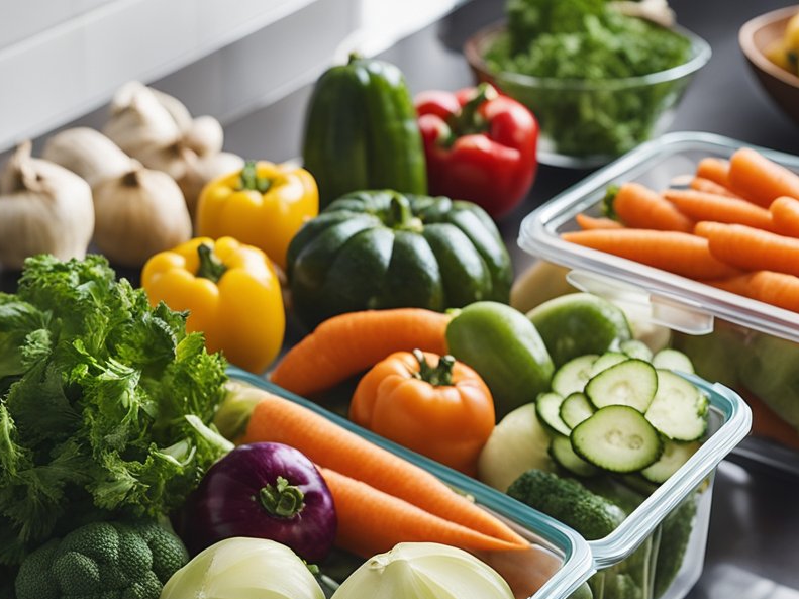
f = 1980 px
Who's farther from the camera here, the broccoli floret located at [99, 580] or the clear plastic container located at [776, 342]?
the clear plastic container
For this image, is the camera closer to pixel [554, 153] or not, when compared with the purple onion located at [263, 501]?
no
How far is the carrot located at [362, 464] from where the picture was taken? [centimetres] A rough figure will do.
105 centimeters
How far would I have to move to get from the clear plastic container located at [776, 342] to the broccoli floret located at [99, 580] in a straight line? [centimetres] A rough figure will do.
46 centimeters
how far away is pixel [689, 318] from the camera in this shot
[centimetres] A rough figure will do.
121 centimeters
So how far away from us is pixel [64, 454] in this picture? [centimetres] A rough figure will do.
94 centimeters
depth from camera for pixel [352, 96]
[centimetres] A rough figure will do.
140 centimeters
